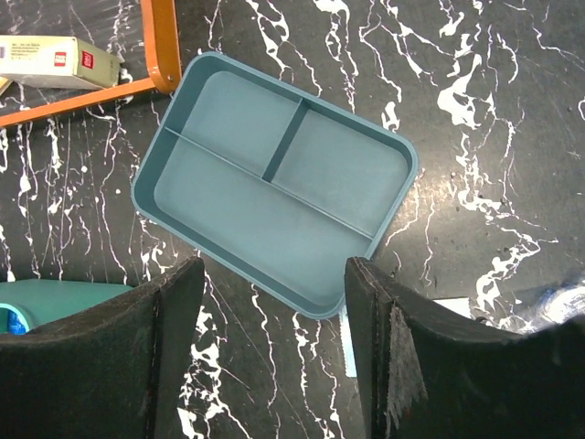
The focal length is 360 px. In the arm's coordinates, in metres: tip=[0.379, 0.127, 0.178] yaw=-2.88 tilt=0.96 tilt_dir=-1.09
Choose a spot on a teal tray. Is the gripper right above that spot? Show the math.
Teal tray: at (269, 177)
Going straight down, the gripper lands at: (334, 252)
Error right in the image ≈ -0.056 m
Error up in the image ≈ 0.065 m
Image right, in the arm's axes = (cos(yaw), sin(yaw)) = (cos(-2.88), sin(-2.88)) = (-0.966, -0.259)
Image up, in the arm's axes = (-sin(yaw), cos(yaw)) = (0.259, -0.966)
Move = error right * image right + error up * image up = -0.056 * (-0.966, -0.259) + 0.065 * (0.259, -0.966) = (0.071, -0.048) m
Goal = tip + move = (0.379, 0.127) + (0.071, -0.048) = (0.450, 0.079) m
Distance to move = sqrt(0.071^2 + (-0.048)^2) = 0.086 m
Lined up (within 0.02 m)? 0.086 >= 0.02, so no
